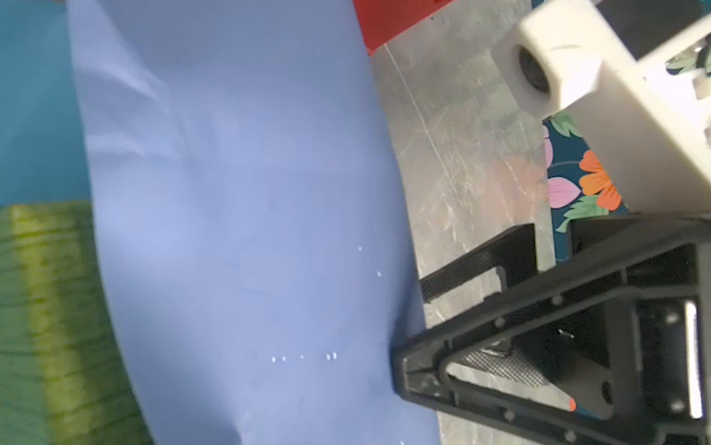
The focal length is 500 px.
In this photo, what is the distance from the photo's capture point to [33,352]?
7.6 centimetres

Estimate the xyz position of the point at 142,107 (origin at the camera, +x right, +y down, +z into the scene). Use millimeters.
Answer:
(-39, -20, 87)

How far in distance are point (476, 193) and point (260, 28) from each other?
36.0 centimetres

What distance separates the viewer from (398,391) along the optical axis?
16.1cm

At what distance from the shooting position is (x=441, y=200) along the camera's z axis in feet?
1.329

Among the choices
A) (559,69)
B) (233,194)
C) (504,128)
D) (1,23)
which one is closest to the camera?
(233,194)

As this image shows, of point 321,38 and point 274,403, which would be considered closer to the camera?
point 274,403

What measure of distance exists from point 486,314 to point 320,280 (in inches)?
2.19

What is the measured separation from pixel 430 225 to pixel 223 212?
0.958 feet

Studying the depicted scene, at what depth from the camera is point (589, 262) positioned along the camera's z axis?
0.159 metres

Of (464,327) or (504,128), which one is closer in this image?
(464,327)

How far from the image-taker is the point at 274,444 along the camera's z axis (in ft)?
0.353

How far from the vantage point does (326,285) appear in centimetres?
13.4

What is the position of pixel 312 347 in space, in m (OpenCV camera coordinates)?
(-0.012, 0.030, 0.125)

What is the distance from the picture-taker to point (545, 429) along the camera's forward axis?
6.32 inches

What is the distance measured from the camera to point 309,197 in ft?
0.433

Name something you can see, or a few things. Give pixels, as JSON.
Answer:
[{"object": "green squarish gift box", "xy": [47, 443]}]

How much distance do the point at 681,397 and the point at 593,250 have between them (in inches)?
1.64
